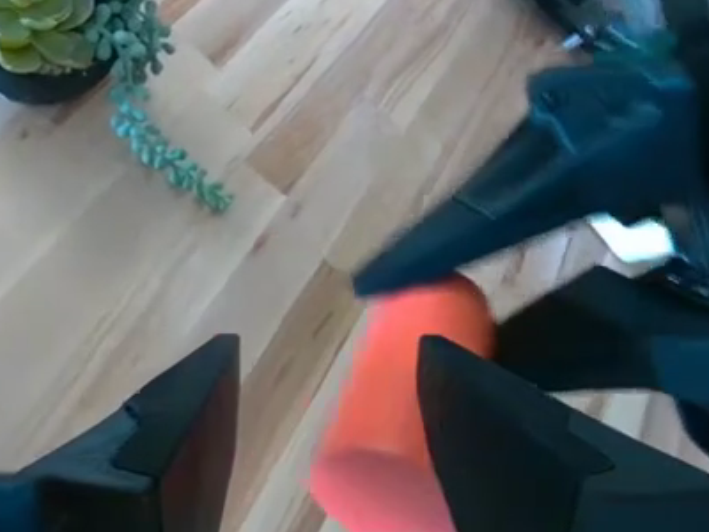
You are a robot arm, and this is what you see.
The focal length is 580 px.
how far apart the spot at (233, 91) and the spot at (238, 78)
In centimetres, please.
1.2cm
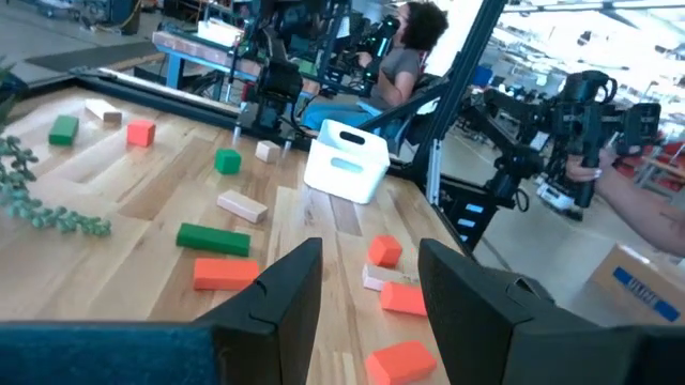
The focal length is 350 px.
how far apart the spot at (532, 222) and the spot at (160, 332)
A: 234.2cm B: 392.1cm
B
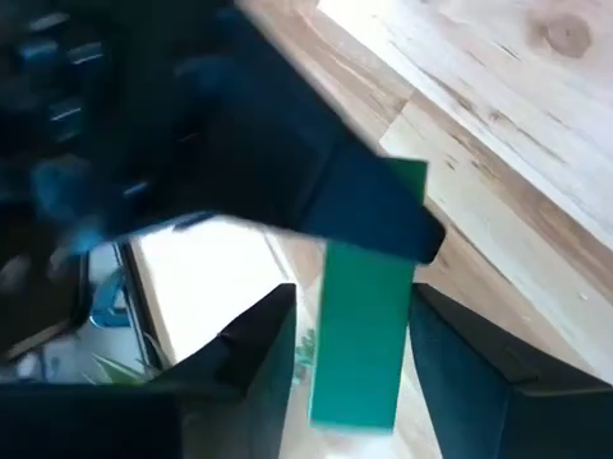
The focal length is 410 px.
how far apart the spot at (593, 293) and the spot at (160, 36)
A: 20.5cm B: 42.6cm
A
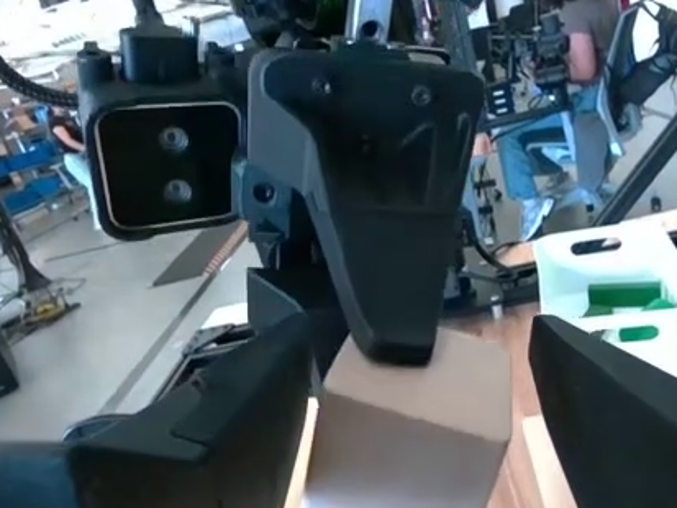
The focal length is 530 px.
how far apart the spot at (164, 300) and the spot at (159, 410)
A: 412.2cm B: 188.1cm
A
